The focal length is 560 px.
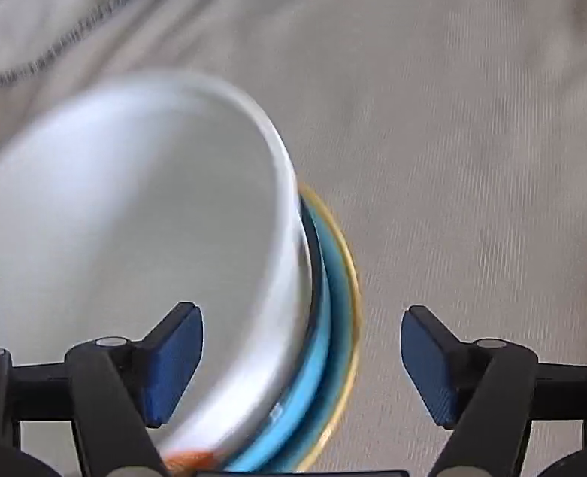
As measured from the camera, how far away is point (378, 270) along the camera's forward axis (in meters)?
0.251

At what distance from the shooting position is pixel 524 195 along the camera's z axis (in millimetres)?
243

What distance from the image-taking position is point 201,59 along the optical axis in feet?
1.207

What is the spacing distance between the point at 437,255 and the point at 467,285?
20 millimetres

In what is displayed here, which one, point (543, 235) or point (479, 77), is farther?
point (479, 77)

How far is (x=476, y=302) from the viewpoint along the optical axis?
0.749 ft

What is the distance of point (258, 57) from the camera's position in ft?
1.146

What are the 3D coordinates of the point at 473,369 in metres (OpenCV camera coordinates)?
(0.033, 0.025, 0.099)

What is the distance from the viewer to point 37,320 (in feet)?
0.520

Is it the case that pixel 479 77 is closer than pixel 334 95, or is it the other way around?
pixel 479 77

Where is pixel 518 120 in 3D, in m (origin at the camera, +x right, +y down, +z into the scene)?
(0.113, -0.058, 0.262)

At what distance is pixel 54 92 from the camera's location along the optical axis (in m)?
0.411

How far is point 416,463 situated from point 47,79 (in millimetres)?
399

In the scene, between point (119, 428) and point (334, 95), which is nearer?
point (119, 428)

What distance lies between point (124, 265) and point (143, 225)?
0.014m

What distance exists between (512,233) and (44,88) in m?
0.373

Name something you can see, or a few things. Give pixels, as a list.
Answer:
- plates [340, 301]

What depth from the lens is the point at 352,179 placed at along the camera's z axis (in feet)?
0.915
